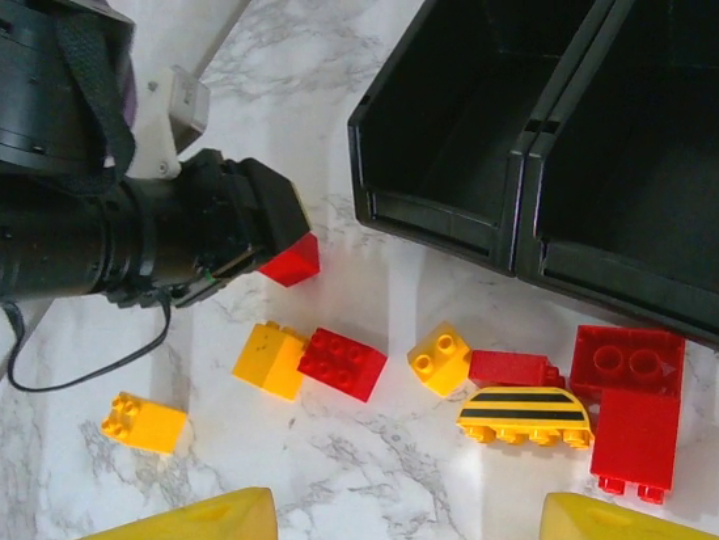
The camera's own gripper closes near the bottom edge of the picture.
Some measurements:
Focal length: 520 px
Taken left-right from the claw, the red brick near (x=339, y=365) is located 4.3 cm to the left.
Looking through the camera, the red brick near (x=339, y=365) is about 31.4 cm away.
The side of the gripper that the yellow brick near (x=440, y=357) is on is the right.
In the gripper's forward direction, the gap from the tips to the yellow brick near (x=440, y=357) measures 17.2 cm.
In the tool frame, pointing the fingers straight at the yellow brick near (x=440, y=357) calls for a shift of 1.6 cm to the right and 6.2 cm down.
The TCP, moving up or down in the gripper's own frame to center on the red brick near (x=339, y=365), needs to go 8.5 cm down.
